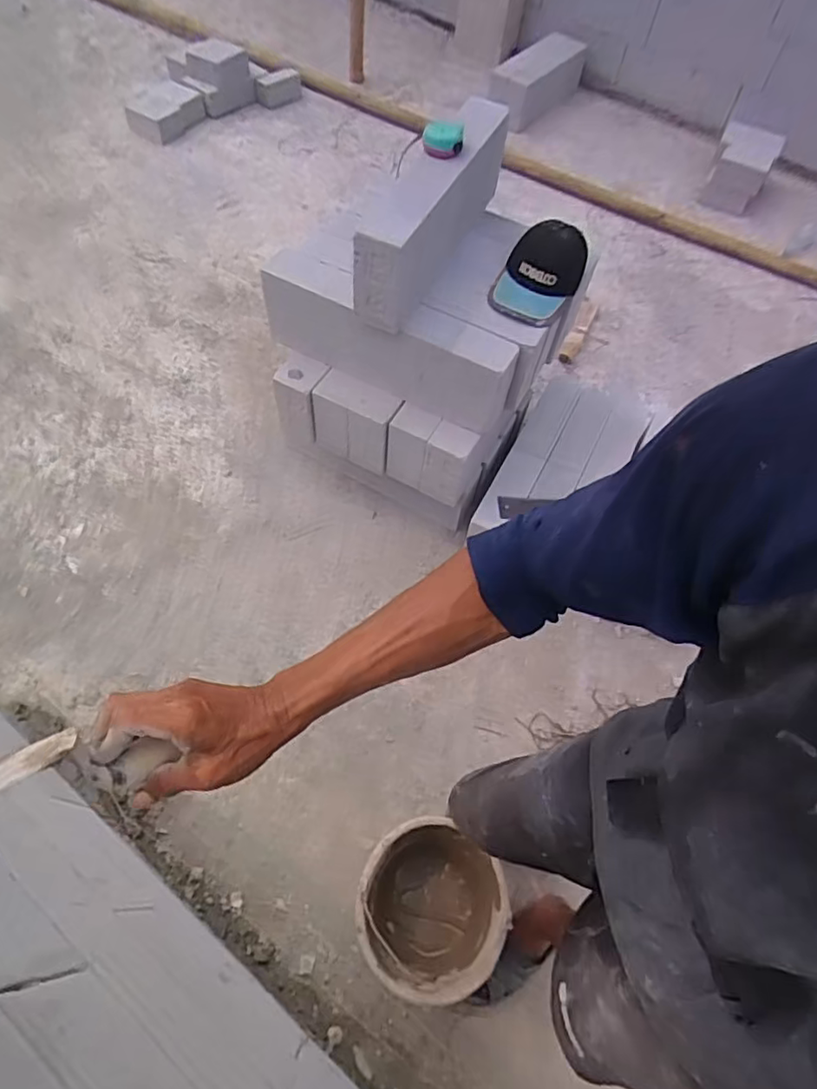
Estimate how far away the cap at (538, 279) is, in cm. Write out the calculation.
Opposite edges: (570, 224), (517, 320)
Real size: about 23.8 cm
Size in the image = sqrt((570 - 517)^2 + (320 - 224)^2) = 110 px
Focal length: about 600 px
Distance from the camera = focal length * real size / size in the image = 600 * 23.8 / 110 = 129.8 cm
